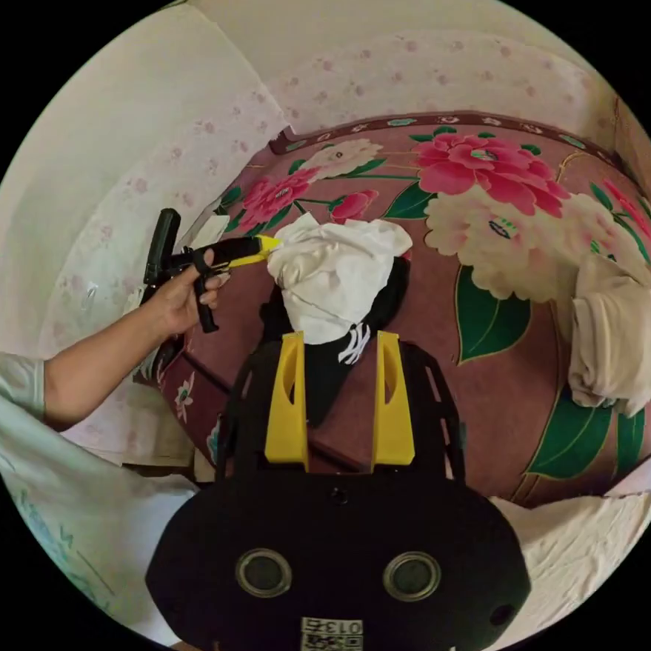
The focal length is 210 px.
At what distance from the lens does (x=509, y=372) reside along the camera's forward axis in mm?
159

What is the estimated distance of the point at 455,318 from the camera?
0.21 meters

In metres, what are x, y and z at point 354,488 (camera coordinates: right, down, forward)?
(0.007, 0.043, 0.044)

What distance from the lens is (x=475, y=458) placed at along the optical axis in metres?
0.14

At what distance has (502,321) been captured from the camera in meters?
0.18

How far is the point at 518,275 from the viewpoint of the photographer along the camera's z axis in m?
0.19

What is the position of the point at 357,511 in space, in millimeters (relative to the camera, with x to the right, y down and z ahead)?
(7, 46, 38)

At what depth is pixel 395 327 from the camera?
24.1 cm

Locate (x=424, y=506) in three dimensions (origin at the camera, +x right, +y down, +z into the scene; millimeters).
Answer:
(25, 46, 37)

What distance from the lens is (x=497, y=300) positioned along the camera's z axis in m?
0.20

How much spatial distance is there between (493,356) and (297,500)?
230 mm

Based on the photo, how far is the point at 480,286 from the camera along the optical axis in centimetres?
21.2

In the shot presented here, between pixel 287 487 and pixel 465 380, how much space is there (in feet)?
0.68

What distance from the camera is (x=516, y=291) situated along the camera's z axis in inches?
7.36
